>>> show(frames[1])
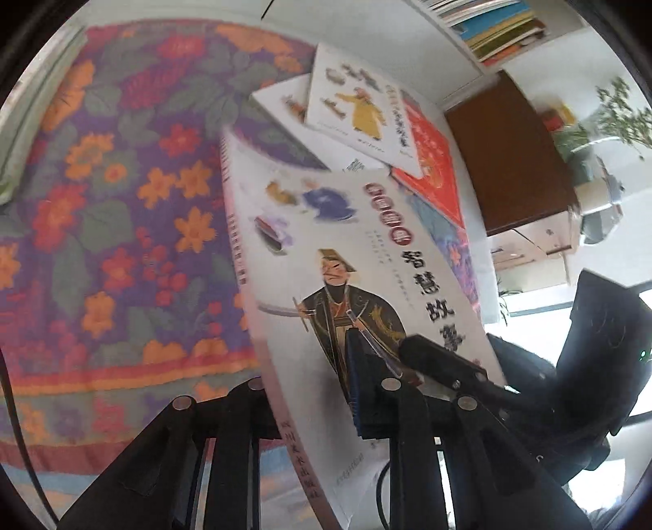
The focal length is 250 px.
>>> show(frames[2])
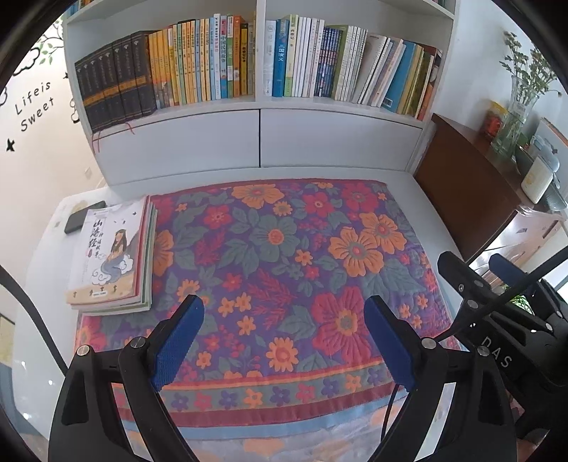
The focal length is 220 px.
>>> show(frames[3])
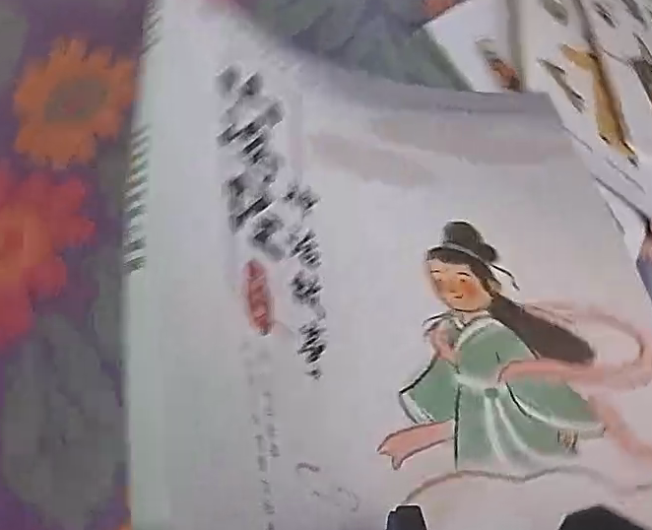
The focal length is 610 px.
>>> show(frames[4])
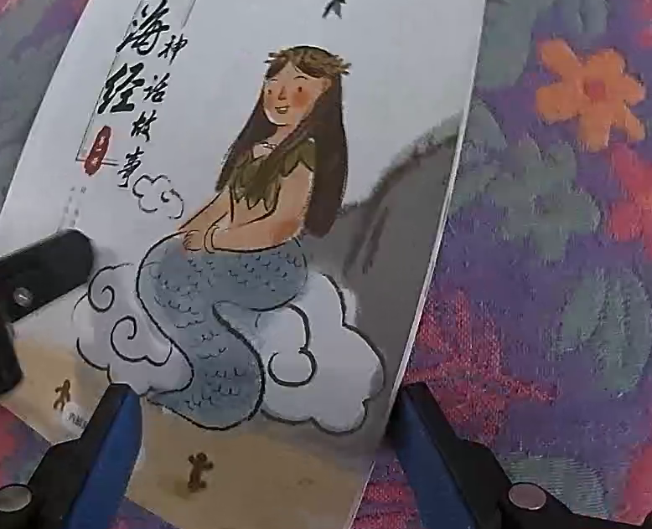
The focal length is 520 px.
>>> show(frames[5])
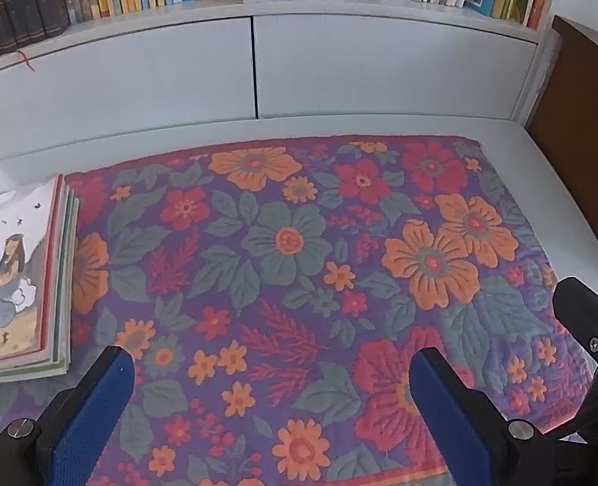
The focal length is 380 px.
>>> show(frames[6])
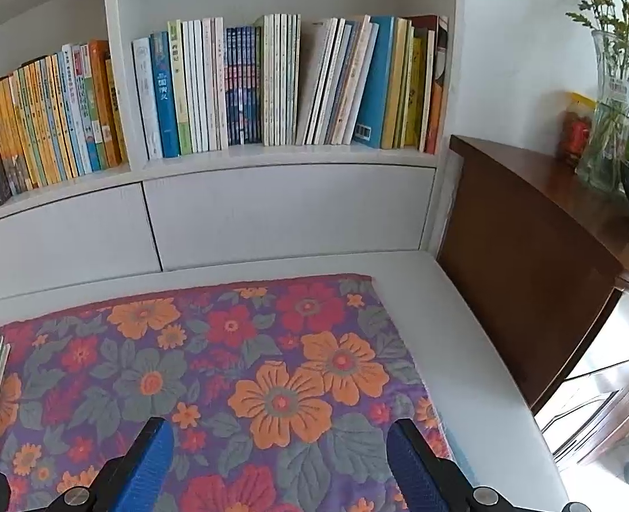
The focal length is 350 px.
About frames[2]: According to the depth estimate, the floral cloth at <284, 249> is 40.2 centimeters from the camera.
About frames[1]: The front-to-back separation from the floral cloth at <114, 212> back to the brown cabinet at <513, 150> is 25.9 centimeters.
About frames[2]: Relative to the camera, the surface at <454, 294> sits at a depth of 35.9 centimeters.
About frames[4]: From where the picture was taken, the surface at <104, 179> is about 16.2 centimeters away.
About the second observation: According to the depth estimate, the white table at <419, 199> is 54.2 centimeters from the camera.
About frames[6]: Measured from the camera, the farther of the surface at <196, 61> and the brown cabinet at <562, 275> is the surface at <196, 61>.
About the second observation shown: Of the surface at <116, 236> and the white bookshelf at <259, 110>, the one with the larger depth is the white bookshelf at <259, 110>.
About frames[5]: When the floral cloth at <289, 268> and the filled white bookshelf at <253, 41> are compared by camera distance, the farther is the filled white bookshelf.
